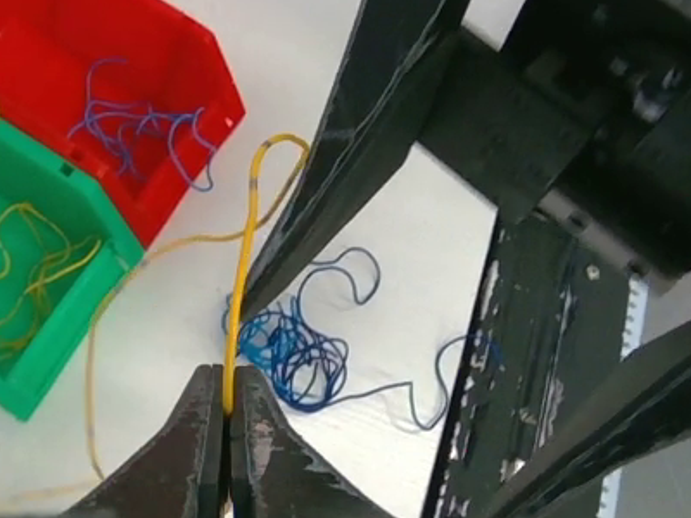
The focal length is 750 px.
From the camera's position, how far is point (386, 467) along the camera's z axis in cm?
47.8

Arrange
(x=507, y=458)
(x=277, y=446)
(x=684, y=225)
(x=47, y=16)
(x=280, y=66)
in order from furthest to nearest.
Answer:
(x=280, y=66), (x=507, y=458), (x=47, y=16), (x=684, y=225), (x=277, y=446)

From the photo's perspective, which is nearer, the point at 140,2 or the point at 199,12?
the point at 140,2

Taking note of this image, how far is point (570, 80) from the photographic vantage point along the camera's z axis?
183 millimetres

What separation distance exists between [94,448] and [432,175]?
0.307 metres

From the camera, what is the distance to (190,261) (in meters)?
0.472

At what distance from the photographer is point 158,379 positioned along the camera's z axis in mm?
439

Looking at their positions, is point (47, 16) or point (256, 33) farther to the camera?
point (256, 33)

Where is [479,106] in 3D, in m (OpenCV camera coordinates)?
(0.033, -0.039, 0.201)

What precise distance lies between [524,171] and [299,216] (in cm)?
6.3

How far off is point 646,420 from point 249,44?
44.2cm

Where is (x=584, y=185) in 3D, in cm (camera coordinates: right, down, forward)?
(6.2, -1.9, 20.8)

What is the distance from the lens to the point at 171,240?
47.1 centimetres

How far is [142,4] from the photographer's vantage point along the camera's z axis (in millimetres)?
434

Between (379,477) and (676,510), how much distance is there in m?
0.221

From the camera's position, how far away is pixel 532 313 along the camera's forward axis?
21.82 inches

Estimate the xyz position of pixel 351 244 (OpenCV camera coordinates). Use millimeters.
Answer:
(2, -10, 519)

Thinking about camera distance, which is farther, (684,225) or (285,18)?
(285,18)

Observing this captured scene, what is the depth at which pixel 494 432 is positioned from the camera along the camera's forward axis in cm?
51.4

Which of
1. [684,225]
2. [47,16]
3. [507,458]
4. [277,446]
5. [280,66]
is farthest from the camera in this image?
[280,66]

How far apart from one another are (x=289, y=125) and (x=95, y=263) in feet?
0.615

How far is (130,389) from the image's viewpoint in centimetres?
43.2
